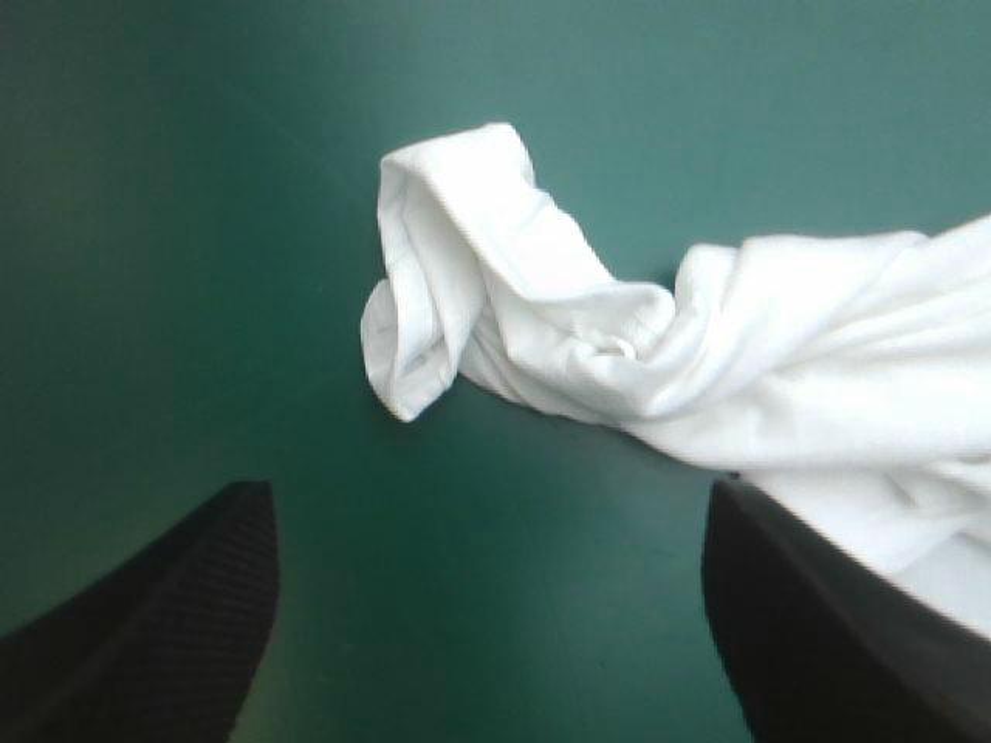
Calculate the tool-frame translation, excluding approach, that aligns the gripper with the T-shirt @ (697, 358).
Right 7.1cm, down 2.9cm.
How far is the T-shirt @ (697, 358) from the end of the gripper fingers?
About 15.9cm.
